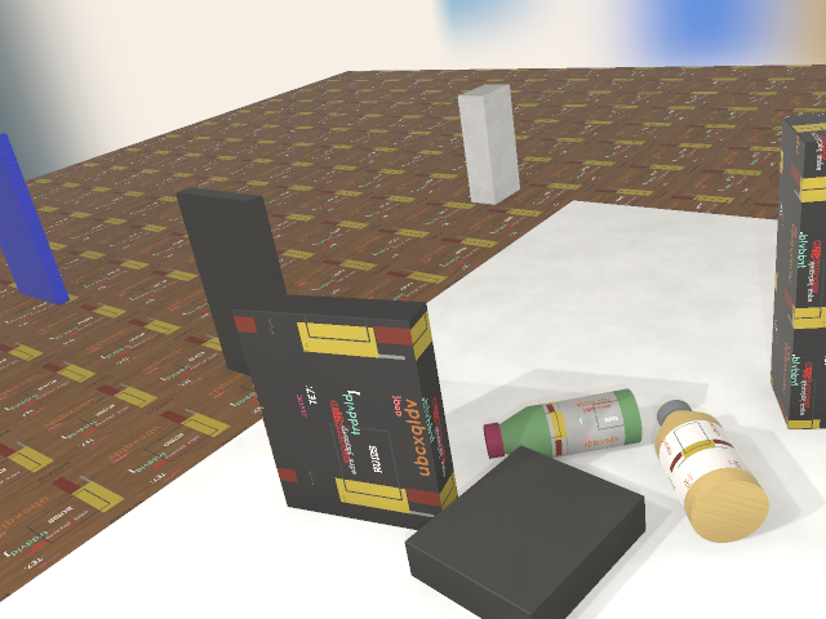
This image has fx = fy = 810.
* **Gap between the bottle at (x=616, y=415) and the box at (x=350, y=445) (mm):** 53 mm
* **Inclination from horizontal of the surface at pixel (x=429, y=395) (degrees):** 89 degrees
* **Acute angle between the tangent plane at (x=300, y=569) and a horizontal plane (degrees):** 0 degrees
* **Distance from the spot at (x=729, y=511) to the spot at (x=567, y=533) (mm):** 118 mm
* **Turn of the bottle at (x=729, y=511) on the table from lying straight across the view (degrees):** 89 degrees
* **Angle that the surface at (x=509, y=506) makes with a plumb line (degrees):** 90 degrees
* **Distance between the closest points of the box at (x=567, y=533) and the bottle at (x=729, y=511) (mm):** 26 mm
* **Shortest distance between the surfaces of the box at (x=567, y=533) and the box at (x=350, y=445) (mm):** 7 mm
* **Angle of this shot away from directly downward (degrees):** 64 degrees
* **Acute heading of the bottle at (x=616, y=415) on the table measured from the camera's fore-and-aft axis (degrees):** 90 degrees
